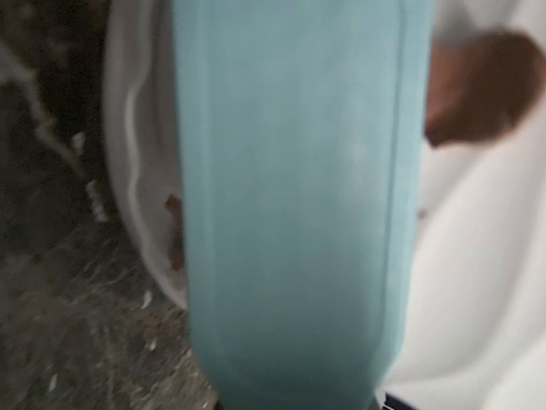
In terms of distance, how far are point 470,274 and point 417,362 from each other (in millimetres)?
19

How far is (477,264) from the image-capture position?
0.226 feet

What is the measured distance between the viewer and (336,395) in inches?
2.77

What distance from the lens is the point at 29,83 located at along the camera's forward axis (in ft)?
0.324

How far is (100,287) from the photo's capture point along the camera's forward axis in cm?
15.3

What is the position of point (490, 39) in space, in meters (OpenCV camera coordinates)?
(0.031, -0.022, 0.059)

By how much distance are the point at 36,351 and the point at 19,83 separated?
79 millimetres

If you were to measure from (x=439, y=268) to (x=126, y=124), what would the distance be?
7.2cm

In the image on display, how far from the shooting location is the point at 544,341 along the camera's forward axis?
68 mm

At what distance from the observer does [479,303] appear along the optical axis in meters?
0.071

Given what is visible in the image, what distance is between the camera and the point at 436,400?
8.4cm

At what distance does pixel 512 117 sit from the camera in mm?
59

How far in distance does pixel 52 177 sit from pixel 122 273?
0.053m

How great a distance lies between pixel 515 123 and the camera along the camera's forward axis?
5.9 cm

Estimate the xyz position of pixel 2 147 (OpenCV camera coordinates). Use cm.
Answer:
(-6.1, -1.3, 10.0)

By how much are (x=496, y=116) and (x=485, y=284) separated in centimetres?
2.5

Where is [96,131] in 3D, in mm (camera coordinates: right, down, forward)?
(-48, -19, 121)
